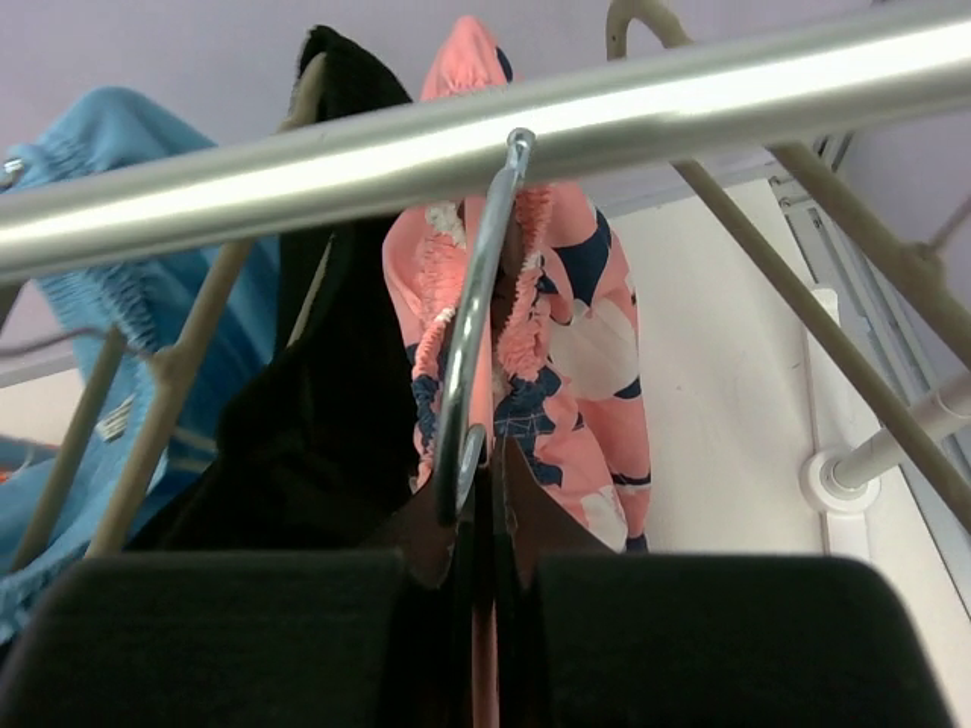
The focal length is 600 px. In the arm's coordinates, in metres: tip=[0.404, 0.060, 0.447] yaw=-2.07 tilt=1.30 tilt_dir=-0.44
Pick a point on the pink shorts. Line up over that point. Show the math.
Pink shorts: at (584, 334)
Where the gripper would land: (597, 584)
Error right in the picture ≈ 0.024 m (measured parallel to the ground, though from here the point appears left of the landing spot)
Error up in the picture ≈ 0.055 m
Picture right, in the arm's axes = (cos(yaw), sin(yaw)) = (cos(-2.07), sin(-2.07)) = (-0.479, -0.878)
Picture up, in the arm's axes = (-sin(yaw), cos(yaw)) = (0.878, -0.479)
Move = error right × picture right + error up × picture up = 0.024 × (-0.479, -0.878) + 0.055 × (0.878, -0.479) = (0.037, -0.047) m
New position = tip + move = (0.404, 0.060) + (0.037, -0.047) = (0.441, 0.013) m
Length of the move = √(0.037² + (-0.047)²) = 0.060 m
Lined up to begin with (within 0.02 m)? 0.060 ≥ 0.02, so no
